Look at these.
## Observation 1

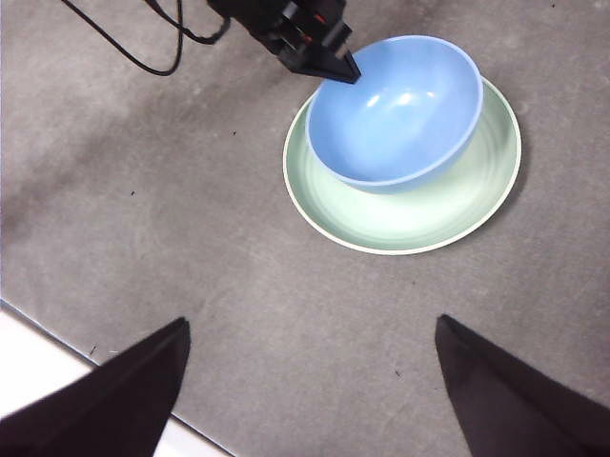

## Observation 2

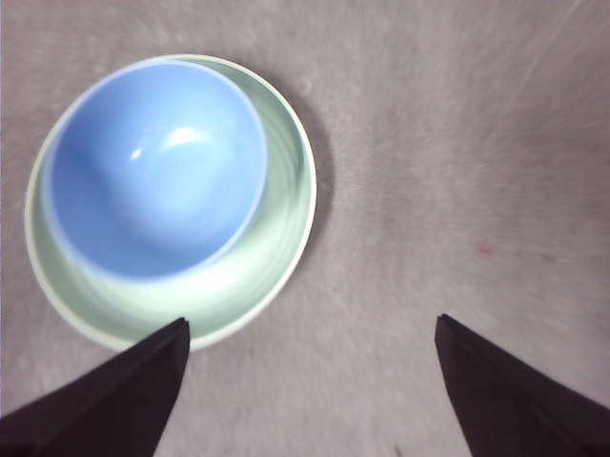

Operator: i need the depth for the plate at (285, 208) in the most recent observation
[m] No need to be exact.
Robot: 0.29
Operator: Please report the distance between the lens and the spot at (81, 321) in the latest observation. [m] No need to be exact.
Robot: 0.28
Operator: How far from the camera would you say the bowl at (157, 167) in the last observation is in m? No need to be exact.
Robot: 0.31
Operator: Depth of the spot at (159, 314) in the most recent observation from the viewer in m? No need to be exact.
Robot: 0.29
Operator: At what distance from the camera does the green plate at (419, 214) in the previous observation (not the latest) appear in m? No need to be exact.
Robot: 0.36
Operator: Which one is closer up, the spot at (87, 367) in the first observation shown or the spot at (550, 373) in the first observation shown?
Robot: spot at (550, 373) in the first observation shown
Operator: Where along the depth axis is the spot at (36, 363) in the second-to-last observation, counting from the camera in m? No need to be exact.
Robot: 0.39
